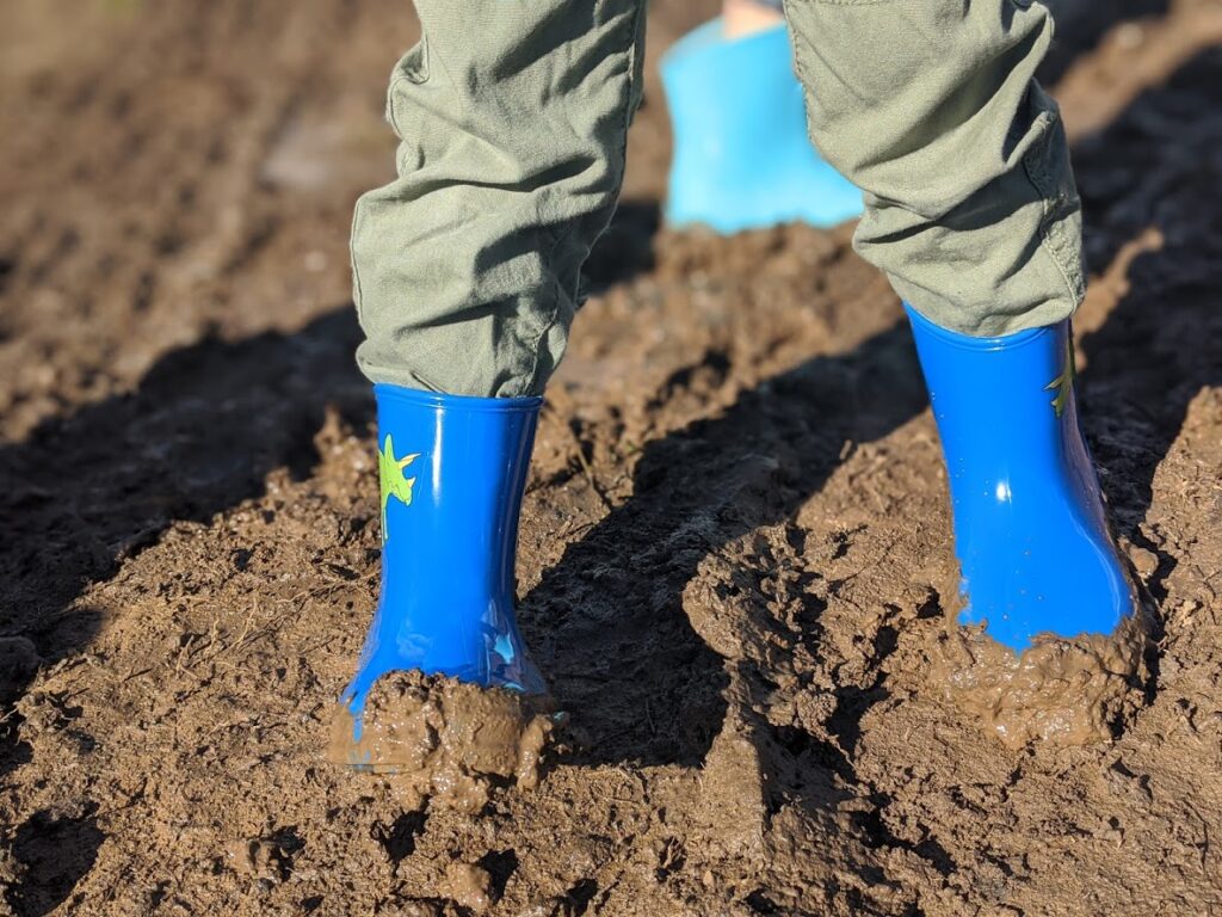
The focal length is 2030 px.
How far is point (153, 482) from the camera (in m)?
1.69
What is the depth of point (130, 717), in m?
1.35
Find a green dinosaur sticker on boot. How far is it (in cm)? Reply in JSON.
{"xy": [394, 479], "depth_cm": 130.3}
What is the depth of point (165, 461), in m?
1.74
